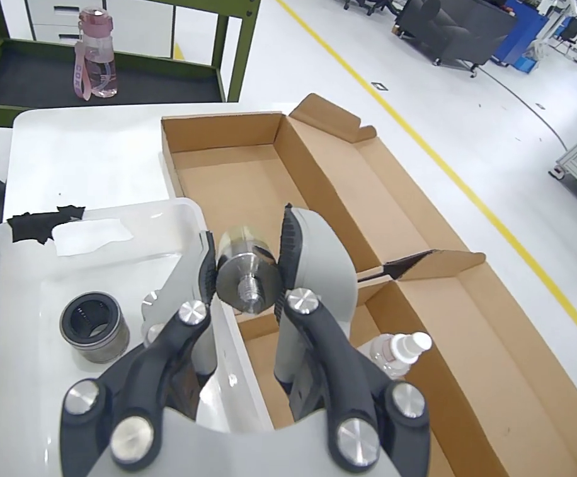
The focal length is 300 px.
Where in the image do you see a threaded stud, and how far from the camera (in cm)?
(243, 272), 11.0 cm

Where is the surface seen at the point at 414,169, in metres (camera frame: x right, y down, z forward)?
(0.716, -0.399, 1.782)

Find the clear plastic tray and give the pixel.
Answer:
[11, 418]

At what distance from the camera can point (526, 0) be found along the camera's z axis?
127.80 inches

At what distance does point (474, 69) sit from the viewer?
3339mm

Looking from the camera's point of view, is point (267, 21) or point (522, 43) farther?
point (522, 43)

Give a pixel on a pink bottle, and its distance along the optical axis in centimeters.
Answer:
(94,54), 69.5 centimeters

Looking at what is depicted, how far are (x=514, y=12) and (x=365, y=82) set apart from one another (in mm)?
2476

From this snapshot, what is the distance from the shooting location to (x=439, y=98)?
2.605m

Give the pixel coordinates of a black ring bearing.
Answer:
[94,329]

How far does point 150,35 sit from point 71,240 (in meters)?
1.834

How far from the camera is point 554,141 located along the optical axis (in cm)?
294.4

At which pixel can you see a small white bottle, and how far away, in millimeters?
(394, 353), 275 millimeters

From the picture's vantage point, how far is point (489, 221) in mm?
1746

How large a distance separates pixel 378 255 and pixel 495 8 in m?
3.782

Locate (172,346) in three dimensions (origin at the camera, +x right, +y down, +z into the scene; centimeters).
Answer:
(-3.1, 2.8, 7.7)

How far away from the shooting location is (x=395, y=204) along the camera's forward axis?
57.6cm

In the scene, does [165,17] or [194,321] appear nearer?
[194,321]

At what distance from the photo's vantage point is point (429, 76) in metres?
2.897

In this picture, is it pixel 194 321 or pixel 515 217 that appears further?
pixel 515 217

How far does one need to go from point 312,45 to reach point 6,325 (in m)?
2.812

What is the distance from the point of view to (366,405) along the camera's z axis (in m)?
0.066
